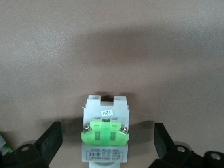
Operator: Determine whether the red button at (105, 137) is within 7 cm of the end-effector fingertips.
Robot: Yes
